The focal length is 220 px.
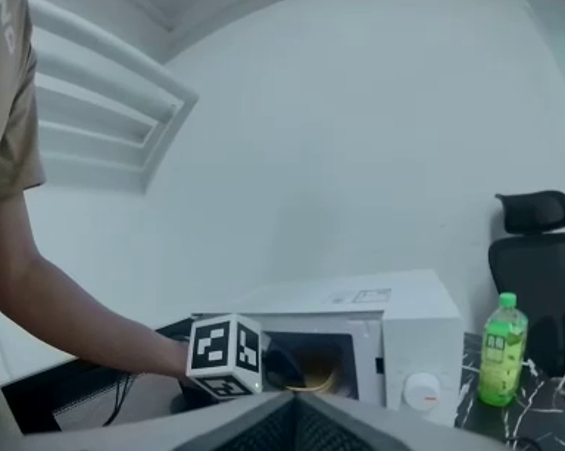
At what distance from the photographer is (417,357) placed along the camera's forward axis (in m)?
0.170

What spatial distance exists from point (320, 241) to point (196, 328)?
732mm

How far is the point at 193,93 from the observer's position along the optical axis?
1.187m

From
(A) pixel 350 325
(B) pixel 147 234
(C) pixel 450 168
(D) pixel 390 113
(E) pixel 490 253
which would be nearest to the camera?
(A) pixel 350 325

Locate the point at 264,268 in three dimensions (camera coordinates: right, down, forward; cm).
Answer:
(-8.6, 19.3, 100.5)

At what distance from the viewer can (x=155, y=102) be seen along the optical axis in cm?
116.5

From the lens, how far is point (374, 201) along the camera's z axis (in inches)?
33.69

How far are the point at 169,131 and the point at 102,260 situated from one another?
827 millimetres

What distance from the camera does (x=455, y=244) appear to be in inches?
28.58

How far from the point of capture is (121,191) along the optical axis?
1.206m

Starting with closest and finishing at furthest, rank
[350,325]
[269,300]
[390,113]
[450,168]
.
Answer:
[350,325], [269,300], [450,168], [390,113]

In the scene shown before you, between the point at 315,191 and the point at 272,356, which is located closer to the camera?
the point at 272,356

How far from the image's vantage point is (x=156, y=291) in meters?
1.268

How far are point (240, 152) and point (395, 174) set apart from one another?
703 mm

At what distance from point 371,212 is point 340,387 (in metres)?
0.687

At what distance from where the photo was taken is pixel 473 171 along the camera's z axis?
2.362ft

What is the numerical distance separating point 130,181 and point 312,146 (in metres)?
1.104

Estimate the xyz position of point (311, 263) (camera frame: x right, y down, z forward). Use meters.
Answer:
(0.122, 0.160, 0.928)

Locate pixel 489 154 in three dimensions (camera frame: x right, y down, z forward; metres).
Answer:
(0.808, -0.333, 0.696)

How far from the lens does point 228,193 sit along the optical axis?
1098 millimetres

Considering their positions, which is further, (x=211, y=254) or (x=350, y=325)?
(x=211, y=254)

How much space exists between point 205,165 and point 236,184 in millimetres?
231

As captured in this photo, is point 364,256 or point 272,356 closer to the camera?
point 272,356
